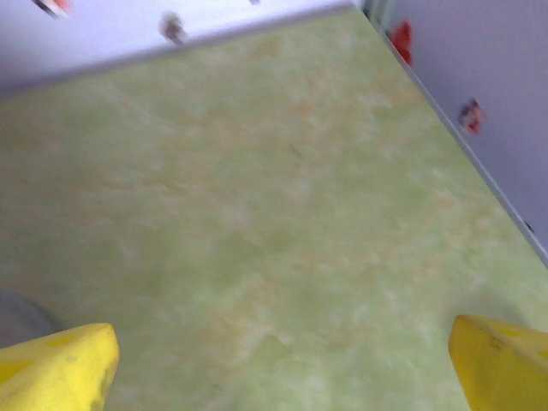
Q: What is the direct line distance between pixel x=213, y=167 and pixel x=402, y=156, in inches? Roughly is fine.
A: 9 inches
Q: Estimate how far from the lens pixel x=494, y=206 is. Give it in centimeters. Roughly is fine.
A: 36 centimeters
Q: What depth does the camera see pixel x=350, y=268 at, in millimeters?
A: 332 millimeters
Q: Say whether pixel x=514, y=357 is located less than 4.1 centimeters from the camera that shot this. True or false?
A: false
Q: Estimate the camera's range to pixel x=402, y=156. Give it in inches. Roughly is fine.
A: 15 inches
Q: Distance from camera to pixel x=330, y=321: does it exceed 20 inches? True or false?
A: false
